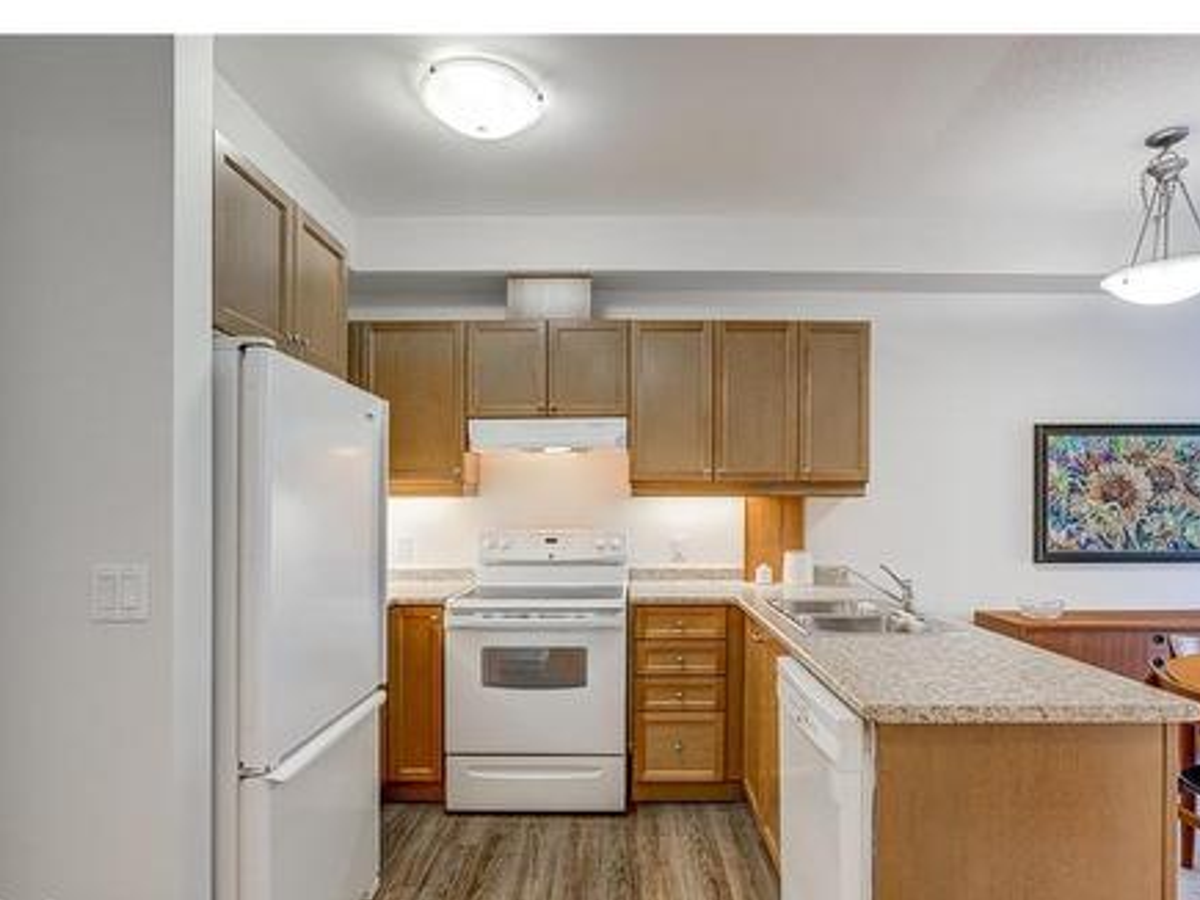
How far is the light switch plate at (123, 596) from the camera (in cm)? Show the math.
Endpoints: (89, 593), (150, 593)
True span: about 12.3 cm
Apparent span = 150 - 89 = 61 px
Focal length: about 680 px
Depth = focal length * true span / apparent span = 680 * 12.3 / 61 = 137.1 cm
